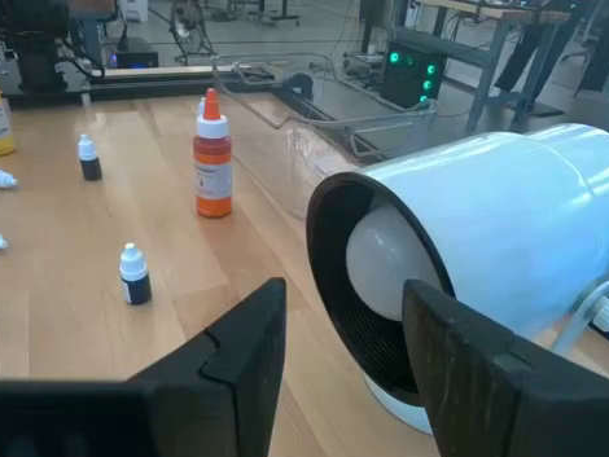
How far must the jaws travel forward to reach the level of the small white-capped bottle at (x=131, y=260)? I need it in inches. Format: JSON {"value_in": 6.3}
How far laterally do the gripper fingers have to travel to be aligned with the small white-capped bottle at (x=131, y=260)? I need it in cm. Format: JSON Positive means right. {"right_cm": -12.5}
